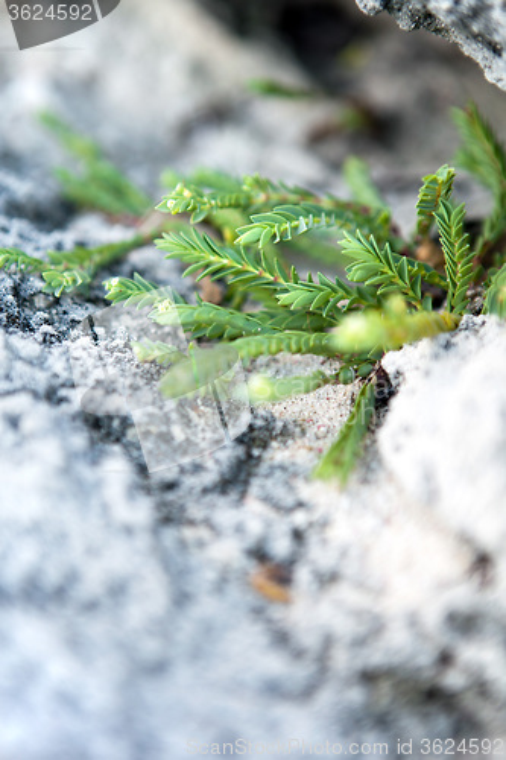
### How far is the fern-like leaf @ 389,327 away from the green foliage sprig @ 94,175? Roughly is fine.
~0.15 m

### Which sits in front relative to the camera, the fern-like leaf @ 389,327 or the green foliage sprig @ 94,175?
The fern-like leaf

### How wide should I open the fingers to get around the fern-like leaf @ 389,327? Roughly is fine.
~0.01 m

